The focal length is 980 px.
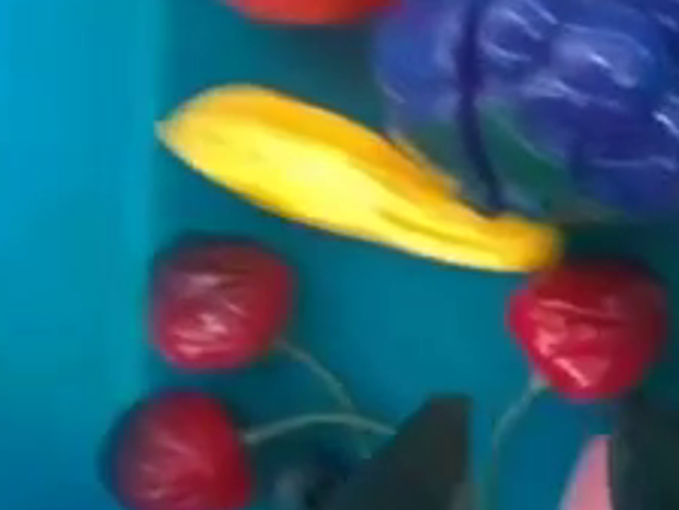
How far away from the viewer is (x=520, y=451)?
0.167 meters

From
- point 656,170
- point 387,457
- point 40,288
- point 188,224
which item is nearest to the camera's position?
point 387,457

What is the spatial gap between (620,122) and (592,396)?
0.152 feet

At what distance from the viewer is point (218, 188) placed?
17.4 cm

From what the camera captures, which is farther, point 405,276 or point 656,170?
point 405,276

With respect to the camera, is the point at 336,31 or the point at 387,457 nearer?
the point at 387,457

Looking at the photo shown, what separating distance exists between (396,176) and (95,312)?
5.9 centimetres

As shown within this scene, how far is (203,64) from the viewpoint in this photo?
17.1 cm

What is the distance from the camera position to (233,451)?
17.3 cm

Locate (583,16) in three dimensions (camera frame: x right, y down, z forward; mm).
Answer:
(29, -28, 114)

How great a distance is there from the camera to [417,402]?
0.173 m

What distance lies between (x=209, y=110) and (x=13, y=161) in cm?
3.0

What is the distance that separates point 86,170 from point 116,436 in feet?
0.149

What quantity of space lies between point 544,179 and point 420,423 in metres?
0.041

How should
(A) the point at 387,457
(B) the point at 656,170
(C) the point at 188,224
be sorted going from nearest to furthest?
(A) the point at 387,457 < (B) the point at 656,170 < (C) the point at 188,224

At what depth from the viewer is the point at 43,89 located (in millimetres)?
149

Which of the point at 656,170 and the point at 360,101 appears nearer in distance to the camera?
the point at 656,170

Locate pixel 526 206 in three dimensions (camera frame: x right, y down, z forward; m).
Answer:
(0.025, -0.006, 0.129)

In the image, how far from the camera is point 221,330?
0.544ft

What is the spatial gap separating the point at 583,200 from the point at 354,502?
0.060 metres

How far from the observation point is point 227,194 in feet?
0.572

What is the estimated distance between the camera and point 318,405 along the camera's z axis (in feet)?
0.585

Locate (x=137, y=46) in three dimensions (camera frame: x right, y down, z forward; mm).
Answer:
(-33, -35, 168)
